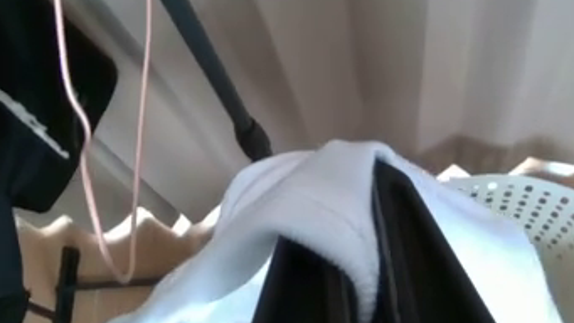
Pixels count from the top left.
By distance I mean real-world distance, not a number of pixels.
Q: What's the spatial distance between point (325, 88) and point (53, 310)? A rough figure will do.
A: 98 centimetres
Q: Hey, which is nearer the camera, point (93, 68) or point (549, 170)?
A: point (93, 68)
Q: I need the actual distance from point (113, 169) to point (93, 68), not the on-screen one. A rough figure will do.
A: 34 centimetres
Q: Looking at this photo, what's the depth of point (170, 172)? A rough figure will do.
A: 128 centimetres
